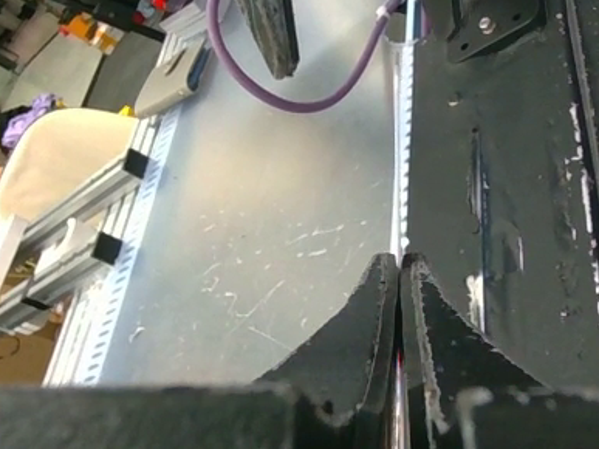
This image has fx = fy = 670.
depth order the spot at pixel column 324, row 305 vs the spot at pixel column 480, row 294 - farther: the spot at pixel column 324, row 305
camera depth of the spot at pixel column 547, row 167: 33.1cm
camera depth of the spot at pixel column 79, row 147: 139.8cm
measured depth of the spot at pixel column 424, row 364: 8.3cm
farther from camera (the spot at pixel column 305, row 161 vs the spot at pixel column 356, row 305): the spot at pixel column 305, row 161
